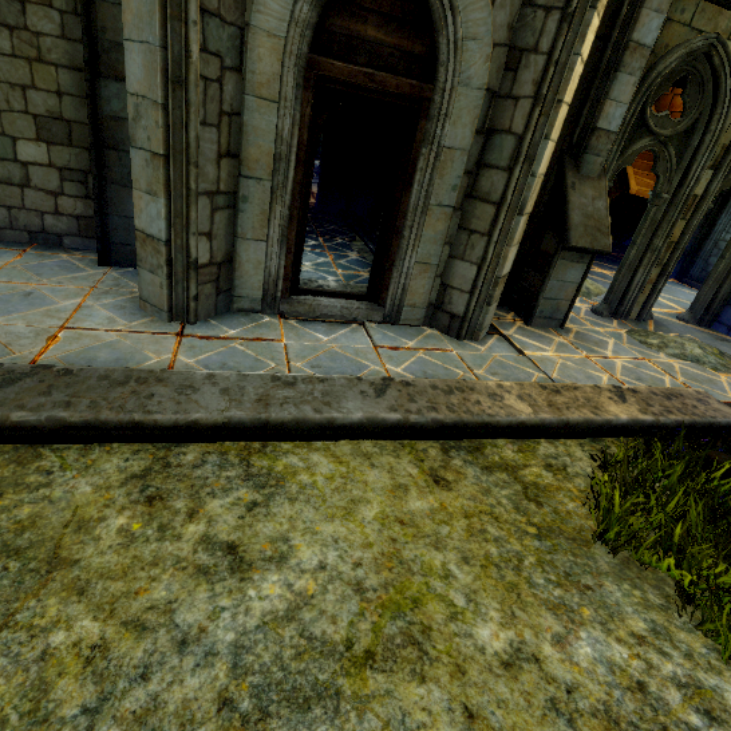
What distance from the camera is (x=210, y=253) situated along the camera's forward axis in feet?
15.4

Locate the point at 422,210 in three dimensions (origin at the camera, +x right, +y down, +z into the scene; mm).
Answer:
(692, -1887, 5151)

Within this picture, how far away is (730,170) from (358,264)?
21.4 feet

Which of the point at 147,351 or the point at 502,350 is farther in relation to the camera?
the point at 502,350

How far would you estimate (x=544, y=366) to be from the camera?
5630mm

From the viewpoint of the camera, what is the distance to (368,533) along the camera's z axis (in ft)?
9.45

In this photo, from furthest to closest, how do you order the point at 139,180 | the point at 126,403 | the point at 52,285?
the point at 52,285 → the point at 139,180 → the point at 126,403

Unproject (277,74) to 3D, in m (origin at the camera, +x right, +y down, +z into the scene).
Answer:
(-0.86, -2.87, 4.13)

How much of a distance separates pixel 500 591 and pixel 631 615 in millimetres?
768

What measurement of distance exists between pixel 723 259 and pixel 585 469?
6908 mm

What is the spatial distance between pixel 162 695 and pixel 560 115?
5960 mm

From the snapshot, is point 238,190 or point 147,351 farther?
point 238,190

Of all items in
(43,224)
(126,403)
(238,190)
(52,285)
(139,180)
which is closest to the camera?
(126,403)

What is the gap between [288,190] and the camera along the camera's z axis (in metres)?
4.72

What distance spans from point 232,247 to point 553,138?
12.9ft

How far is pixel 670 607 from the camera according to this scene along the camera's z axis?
8.77 feet

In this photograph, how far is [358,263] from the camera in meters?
8.19

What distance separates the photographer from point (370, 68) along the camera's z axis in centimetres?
434

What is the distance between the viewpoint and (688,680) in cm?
220

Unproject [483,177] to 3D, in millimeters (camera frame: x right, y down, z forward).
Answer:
(1421, -2263, 5071)

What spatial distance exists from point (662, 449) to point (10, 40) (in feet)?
28.1

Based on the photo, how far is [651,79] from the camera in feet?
19.2
